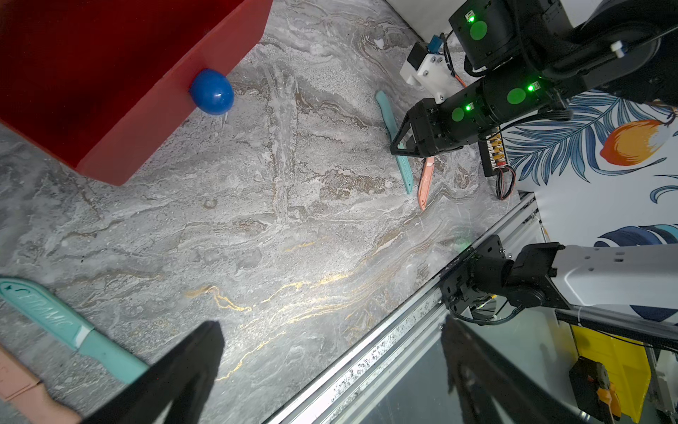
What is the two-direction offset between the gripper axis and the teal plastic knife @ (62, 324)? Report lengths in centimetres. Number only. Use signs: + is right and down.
-24.3, 10.0

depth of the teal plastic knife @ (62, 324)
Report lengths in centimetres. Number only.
21.2

